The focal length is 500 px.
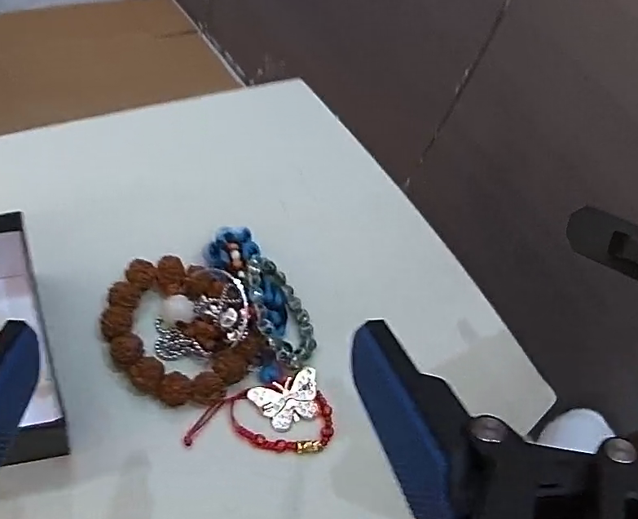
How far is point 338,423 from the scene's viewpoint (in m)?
0.287

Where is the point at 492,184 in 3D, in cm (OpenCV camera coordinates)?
(27.4, -10.6, 74.6)

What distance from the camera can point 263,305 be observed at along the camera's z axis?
0.932 feet

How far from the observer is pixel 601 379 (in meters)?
0.668

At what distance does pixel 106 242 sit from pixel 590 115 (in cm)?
60.5

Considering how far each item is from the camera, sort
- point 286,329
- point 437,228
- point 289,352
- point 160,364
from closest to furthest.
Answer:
point 160,364
point 289,352
point 286,329
point 437,228

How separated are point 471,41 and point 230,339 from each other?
0.620 m

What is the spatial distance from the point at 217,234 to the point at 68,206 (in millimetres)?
105

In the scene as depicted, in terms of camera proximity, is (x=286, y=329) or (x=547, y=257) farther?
(x=547, y=257)

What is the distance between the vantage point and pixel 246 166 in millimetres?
380

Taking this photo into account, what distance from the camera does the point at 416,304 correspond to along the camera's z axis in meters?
0.358

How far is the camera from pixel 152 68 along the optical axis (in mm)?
1115

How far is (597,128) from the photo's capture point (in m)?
0.581

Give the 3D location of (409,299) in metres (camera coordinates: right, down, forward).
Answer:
(0.065, 0.029, 0.357)

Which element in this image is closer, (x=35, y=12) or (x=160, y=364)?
(x=160, y=364)

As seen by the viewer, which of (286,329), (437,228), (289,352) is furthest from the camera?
(437,228)

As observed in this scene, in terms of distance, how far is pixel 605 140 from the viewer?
0.577 m

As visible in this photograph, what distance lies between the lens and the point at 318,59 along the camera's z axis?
964 mm

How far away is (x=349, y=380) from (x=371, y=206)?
0.149 metres

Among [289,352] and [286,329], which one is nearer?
[289,352]

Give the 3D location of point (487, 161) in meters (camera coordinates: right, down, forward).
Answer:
(0.267, -0.140, 0.740)

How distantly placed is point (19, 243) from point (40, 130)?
0.138 m

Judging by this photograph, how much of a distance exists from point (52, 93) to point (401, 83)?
2.466 feet
